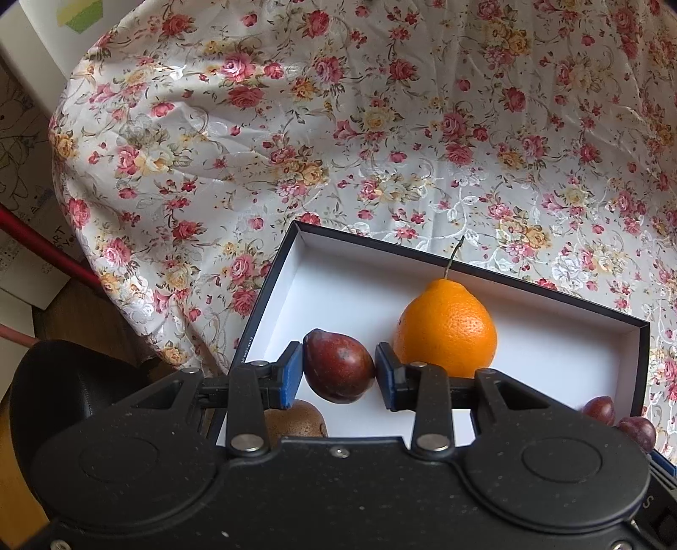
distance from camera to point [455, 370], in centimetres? Approximately 16.8 centimetres
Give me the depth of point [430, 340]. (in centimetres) Approximately 17.1 centimetres
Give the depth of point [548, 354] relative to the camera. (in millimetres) Approximately 208 millimetres
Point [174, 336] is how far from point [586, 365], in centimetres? Approximately 38.1 centimetres
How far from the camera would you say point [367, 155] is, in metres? Approximately 0.303 metres
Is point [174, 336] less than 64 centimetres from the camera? Yes
